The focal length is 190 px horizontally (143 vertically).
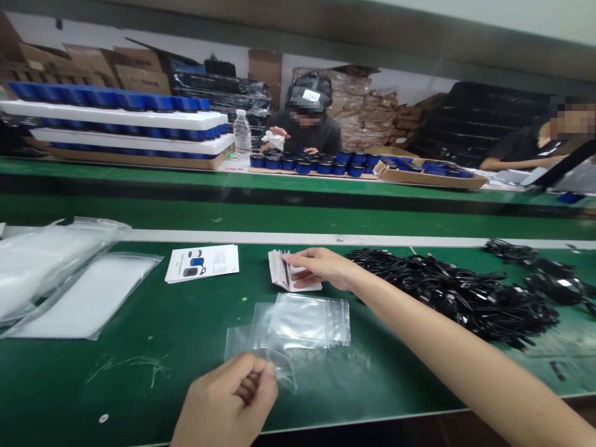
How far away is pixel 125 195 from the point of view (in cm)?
63.4

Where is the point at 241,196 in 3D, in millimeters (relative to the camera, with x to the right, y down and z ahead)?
(-304, -192, 1053)

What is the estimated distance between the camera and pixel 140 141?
643mm

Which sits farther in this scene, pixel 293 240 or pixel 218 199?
pixel 218 199

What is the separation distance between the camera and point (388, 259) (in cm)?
38.7

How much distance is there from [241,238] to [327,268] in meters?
0.218

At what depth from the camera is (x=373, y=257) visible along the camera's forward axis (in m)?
0.386

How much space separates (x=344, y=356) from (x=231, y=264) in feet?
0.780

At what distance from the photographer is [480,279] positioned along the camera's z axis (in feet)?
1.048

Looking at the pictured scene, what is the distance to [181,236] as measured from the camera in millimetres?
397

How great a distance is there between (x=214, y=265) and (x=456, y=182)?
3.115 ft

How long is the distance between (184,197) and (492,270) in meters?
0.938

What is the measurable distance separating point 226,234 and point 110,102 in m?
0.631

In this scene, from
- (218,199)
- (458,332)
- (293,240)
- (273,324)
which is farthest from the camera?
(218,199)

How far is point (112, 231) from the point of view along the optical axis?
363 mm

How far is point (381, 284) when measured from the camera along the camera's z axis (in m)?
0.231

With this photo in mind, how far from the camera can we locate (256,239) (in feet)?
1.327

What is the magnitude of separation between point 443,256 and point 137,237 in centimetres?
63.6

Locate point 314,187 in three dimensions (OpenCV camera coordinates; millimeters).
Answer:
(60, -177, 717)

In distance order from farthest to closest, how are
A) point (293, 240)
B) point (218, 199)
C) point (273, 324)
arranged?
point (218, 199) → point (293, 240) → point (273, 324)

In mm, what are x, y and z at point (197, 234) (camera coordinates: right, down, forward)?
(-208, 30, 408)

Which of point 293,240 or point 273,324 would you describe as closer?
point 273,324
